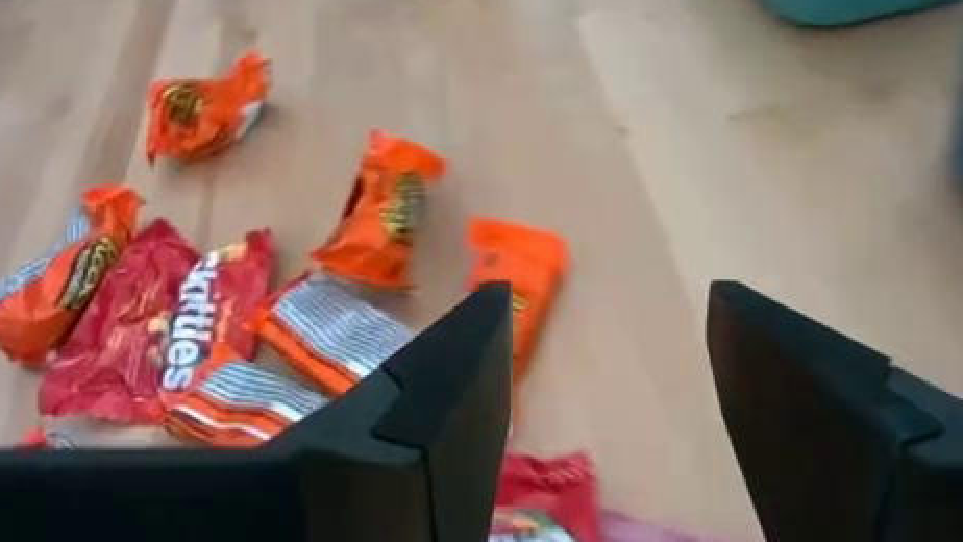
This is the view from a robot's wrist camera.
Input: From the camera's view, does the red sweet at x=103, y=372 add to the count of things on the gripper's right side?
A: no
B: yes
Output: A
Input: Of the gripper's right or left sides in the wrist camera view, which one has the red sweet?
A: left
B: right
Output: A
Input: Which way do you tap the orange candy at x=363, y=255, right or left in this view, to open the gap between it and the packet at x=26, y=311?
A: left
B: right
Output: B
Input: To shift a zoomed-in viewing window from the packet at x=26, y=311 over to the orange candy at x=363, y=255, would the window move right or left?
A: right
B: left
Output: A
